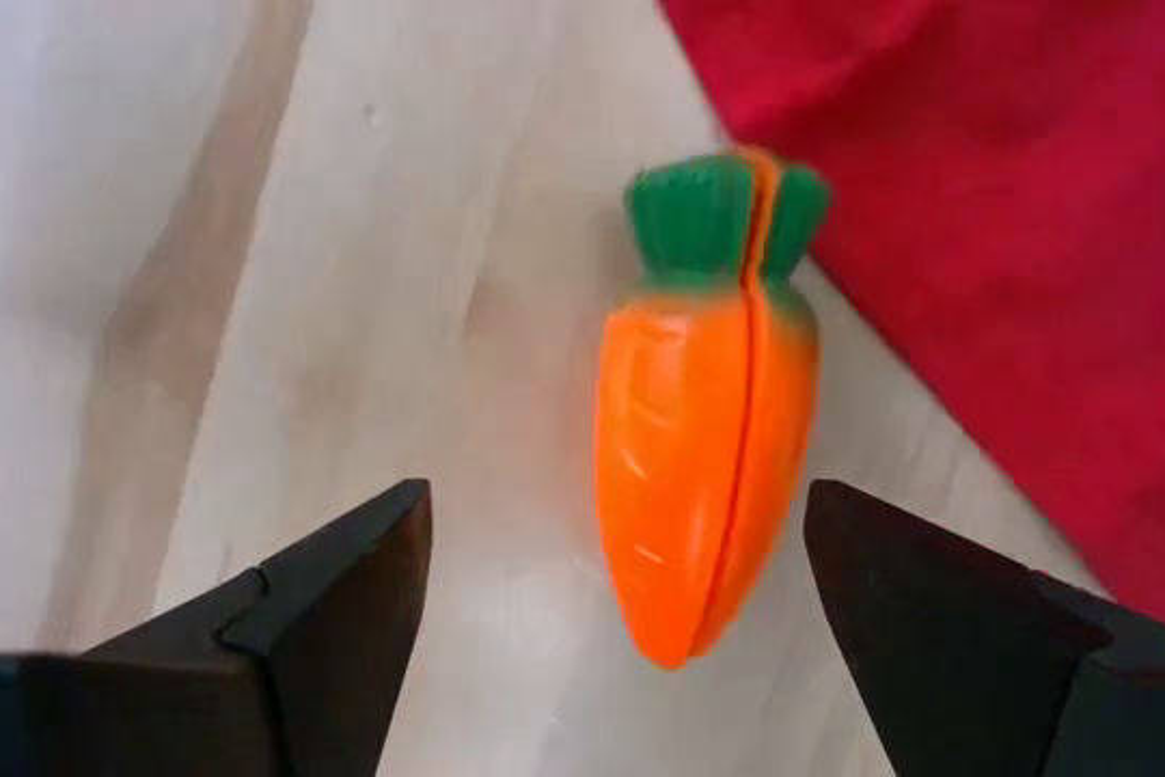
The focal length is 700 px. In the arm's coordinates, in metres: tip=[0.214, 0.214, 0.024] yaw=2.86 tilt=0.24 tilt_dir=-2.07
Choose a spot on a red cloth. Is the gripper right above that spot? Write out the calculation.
Red cloth: at (1023, 132)
Where the gripper would land: (628, 505)
Offset right in the image ≈ 0.083 m
Offset up in the image ≈ 0.068 m
Image right, in the arm's axes = (cos(yaw), sin(yaw)) = (cos(2.86), sin(2.86)) = (-0.961, 0.278)
Image up, in the arm's axes = (-sin(yaw), cos(yaw)) = (-0.278, -0.961)
Move = offset right × image right + offset up × image up = 0.083 × (-0.961, 0.278) + 0.068 × (-0.278, -0.961) = (-0.099, -0.042) m
Goal = tip + move = (0.214, 0.214) + (-0.099, -0.042) = (0.115, 0.172) m
Distance to move = √((-0.099)² + (-0.042)²) = 0.108 m
Lined up (within 0.02 m)? 0.108 ≥ 0.02, so no
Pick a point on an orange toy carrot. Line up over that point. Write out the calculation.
Orange toy carrot: at (710, 342)
Where the gripper would land: (628, 505)
Offset right in the image ≈ 0.012 m
Offset up in the image ≈ 0.026 m
Image right, in the arm's axes = (cos(yaw), sin(yaw)) = (cos(2.86), sin(2.86)) = (-0.961, 0.278)
Image up, in the arm's axes = (-sin(yaw), cos(yaw)) = (-0.278, -0.961)
Move = offset right × image right + offset up × image up = 0.012 × (-0.961, 0.278) + 0.026 × (-0.278, -0.961) = (-0.019, -0.022) m
Goal = tip + move = (0.214, 0.214) + (-0.019, -0.022) = (0.195, 0.192) m
Distance to move = √((-0.019)² + (-0.022)²) = 0.029 m
Lined up before the move (within 0.02 m)? 0.029 ≥ 0.02, so no
